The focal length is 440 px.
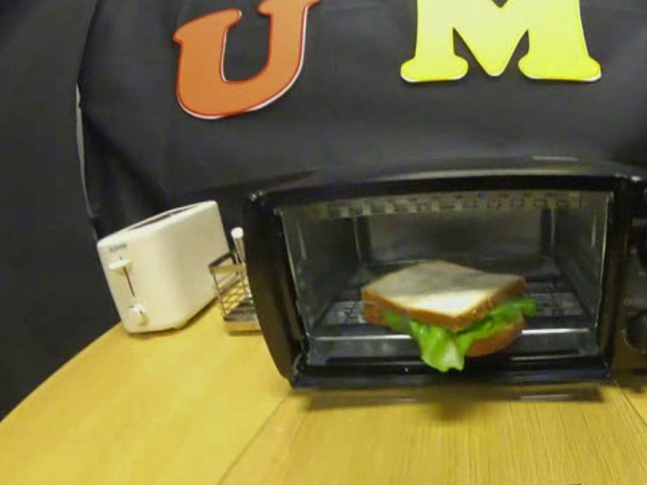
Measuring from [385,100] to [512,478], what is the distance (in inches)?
25.94

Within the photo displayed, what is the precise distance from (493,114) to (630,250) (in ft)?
1.562

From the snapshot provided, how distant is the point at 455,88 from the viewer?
65.9 centimetres

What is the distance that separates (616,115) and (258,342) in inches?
26.71

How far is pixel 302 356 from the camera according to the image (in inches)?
14.35

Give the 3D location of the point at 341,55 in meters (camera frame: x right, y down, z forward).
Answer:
(-0.001, -0.385, 0.711)

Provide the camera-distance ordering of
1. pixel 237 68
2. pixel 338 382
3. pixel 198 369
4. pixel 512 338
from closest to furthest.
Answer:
1. pixel 512 338
2. pixel 338 382
3. pixel 198 369
4. pixel 237 68

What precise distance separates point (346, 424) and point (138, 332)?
40.7 centimetres

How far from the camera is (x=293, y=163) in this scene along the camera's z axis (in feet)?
2.462

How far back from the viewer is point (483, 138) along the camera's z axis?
652mm

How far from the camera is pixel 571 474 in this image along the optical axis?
19.6cm

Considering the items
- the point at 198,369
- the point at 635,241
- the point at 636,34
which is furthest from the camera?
the point at 636,34

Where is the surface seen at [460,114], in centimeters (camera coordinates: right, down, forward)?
(20.5, -25.0, 66.0)

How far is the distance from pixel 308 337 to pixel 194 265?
0.325 m

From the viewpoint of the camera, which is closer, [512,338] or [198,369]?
[512,338]

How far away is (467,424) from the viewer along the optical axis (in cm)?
27.7

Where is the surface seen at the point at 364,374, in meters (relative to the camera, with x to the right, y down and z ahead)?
(0.031, 0.124, 0.340)

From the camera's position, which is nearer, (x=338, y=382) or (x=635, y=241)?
(x=635, y=241)

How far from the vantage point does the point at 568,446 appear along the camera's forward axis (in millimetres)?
222

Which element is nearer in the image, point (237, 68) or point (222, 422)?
point (222, 422)

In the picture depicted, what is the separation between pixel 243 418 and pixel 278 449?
0.061m

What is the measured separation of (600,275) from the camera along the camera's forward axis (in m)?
0.261

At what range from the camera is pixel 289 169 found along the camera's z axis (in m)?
0.754
